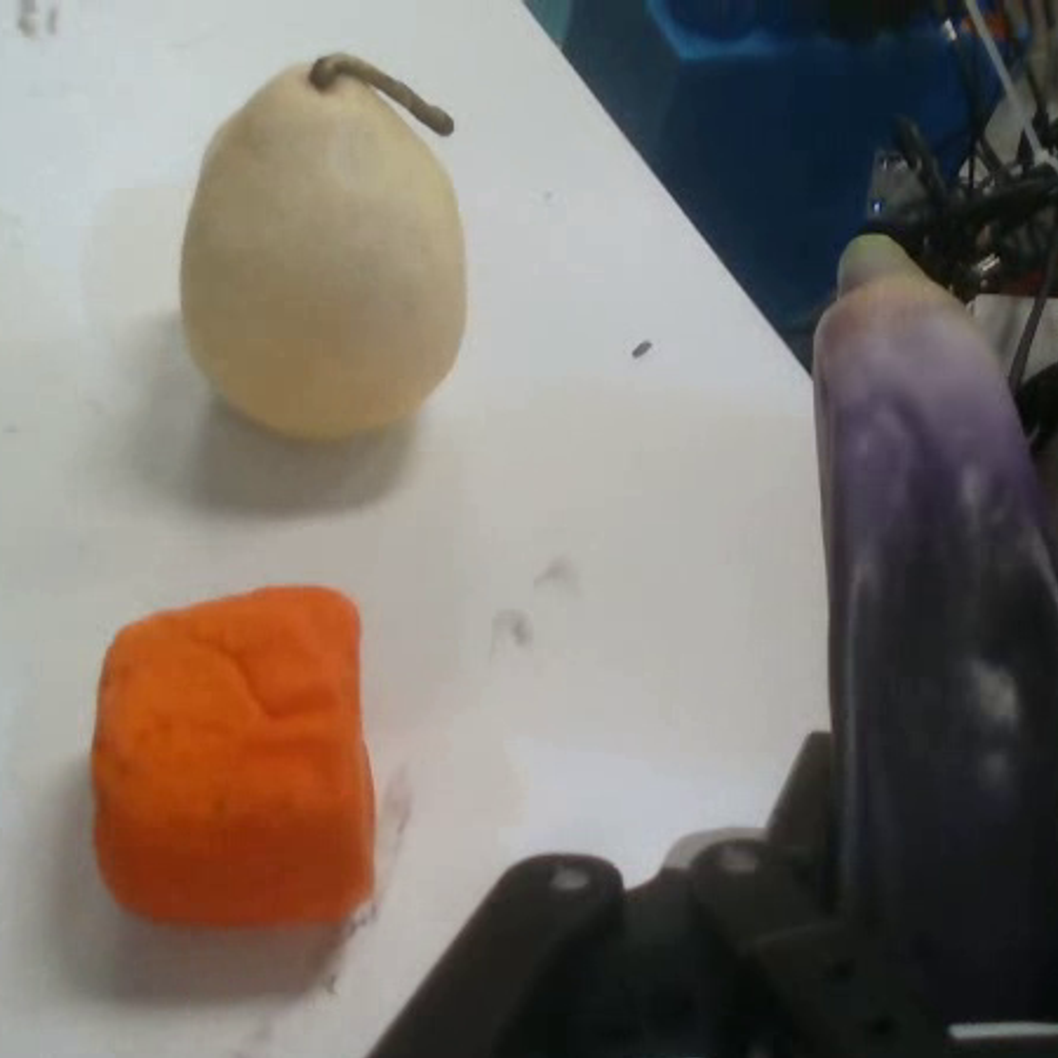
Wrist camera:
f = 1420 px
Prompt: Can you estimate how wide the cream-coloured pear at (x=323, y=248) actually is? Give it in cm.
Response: 6.1 cm, roughly.

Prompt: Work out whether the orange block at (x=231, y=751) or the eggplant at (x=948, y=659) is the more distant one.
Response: The orange block.

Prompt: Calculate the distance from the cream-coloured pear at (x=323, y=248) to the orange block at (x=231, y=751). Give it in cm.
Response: Approximately 11.3 cm.

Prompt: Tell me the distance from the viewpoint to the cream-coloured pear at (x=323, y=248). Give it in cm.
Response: Its depth is about 30.5 cm.

